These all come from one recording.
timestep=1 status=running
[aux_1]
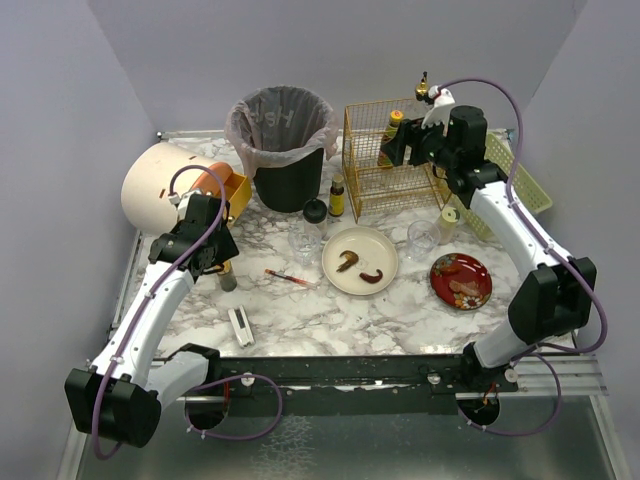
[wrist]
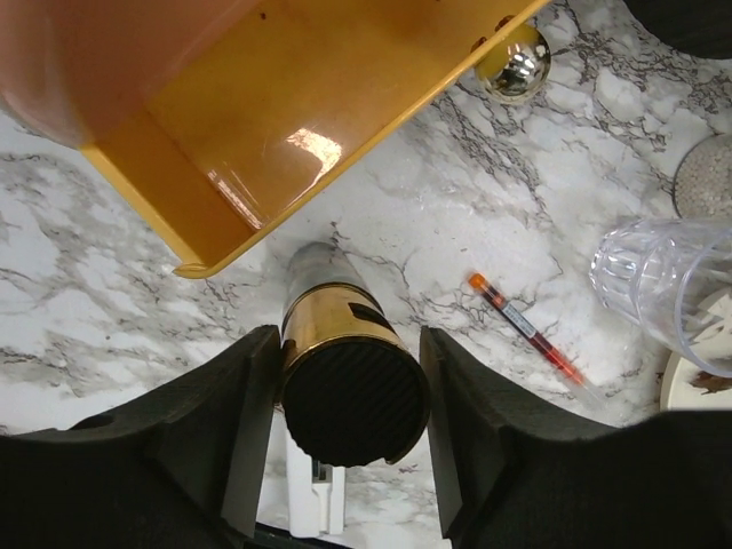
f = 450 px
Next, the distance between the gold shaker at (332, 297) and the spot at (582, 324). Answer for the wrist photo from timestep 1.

I get 232mm.

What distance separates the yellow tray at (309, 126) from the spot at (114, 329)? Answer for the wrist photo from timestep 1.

I'd say 198mm.

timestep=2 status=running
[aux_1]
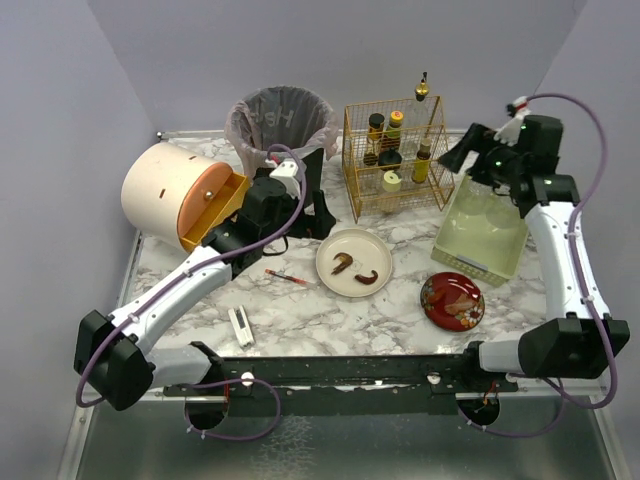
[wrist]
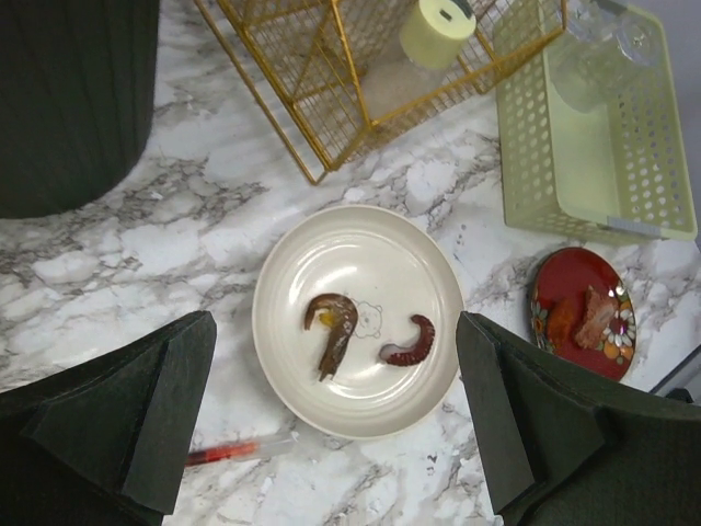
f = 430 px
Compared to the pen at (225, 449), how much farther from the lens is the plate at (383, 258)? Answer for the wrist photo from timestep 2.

Looks like 89mm.

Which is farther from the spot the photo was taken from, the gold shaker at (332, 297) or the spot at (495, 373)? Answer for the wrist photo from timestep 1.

Probably the gold shaker at (332, 297).

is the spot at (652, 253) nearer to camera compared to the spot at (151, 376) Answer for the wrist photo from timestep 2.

no

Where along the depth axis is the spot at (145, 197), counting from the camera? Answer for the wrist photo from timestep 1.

The spot at (145, 197) sits about 105mm away.

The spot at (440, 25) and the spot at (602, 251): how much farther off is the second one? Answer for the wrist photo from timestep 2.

It's 235mm farther away.

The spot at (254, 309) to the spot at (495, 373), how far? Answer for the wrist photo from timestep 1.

It's about 215mm.

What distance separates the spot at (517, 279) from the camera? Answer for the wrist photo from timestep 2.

Estimated at 471mm.

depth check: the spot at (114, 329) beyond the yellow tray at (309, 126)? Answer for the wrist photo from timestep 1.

yes

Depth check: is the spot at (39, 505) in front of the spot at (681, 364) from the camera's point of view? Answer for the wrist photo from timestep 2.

yes

